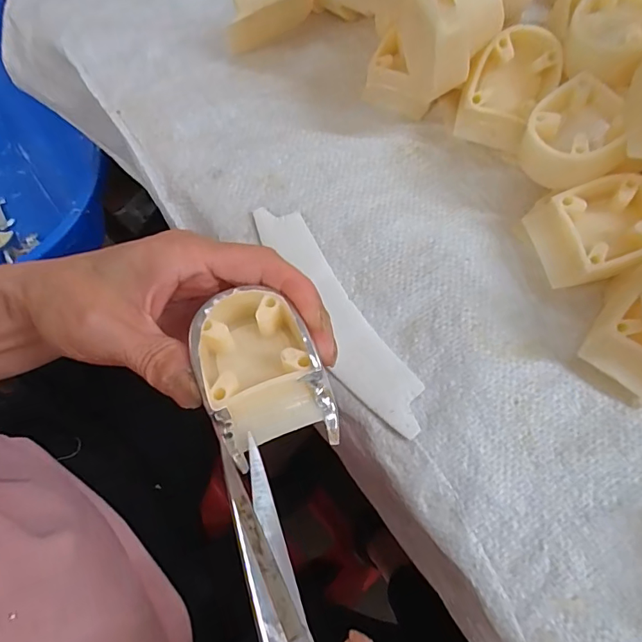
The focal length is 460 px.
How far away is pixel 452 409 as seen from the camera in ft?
0.79

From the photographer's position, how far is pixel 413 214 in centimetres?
28.3

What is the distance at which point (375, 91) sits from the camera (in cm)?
31.2

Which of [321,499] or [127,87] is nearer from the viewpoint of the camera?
[127,87]

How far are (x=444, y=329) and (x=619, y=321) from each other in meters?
0.08

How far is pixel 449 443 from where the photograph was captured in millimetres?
235

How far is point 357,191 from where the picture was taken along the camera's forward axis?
0.955 feet

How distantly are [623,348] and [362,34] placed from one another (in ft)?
0.90

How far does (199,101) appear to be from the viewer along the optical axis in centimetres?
31.9

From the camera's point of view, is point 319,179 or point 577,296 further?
point 319,179

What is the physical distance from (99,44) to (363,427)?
0.33 m

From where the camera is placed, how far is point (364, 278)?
27.0 centimetres

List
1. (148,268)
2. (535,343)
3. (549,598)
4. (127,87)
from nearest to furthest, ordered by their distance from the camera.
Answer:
(148,268), (549,598), (535,343), (127,87)

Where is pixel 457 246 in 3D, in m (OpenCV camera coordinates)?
(0.081, -0.044, 0.274)

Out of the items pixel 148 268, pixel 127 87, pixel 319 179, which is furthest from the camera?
pixel 127 87

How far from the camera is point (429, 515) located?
0.23 meters

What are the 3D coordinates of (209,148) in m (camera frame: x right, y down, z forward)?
(-0.074, -0.114, 0.305)

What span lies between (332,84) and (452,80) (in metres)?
0.10

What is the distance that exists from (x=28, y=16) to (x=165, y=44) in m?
0.11

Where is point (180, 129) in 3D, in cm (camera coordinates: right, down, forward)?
(-9.5, -13.0, 31.2)

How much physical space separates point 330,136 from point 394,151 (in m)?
0.04

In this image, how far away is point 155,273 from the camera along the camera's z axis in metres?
0.19
